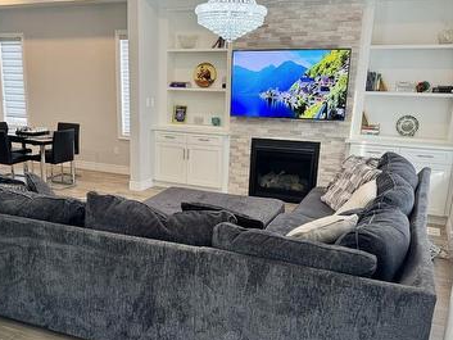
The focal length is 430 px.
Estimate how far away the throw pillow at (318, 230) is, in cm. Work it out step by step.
Endpoints: (287, 236), (357, 215)
True span ≈ 35.7 cm
Span in pixels = √((357 − 287)² + (236 − 215)²) = 73 px
Distance from the camera = focal length × true span / span in pixels = 430 × 35.7 / 73 = 210.3 cm
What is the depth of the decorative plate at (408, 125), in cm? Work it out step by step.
Endpoints: (395, 125), (419, 125)
True span ≈ 28.1 cm
Span in pixels = 419 − 395 = 24 px
Distance from the camera = focal length × true span / span in pixels = 430 × 28.1 / 24 = 503.5 cm
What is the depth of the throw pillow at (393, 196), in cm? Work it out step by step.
Endpoints: (377, 189), (414, 197)
True span ≈ 22.9 cm
Span in pixels = √((414 − 377)² + (197 − 189)²) = 38 px
Distance from the camera = focal length × true span / span in pixels = 430 × 22.9 / 38 = 259.1 cm
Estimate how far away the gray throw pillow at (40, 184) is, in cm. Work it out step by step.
Endpoints: (25, 179), (56, 195)
True span ≈ 23.6 cm
Span in pixels = √((56 − 25)² + (195 − 179)²) = 35 px
Distance from the camera = focal length × true span / span in pixels = 430 × 23.6 / 35 = 289.9 cm
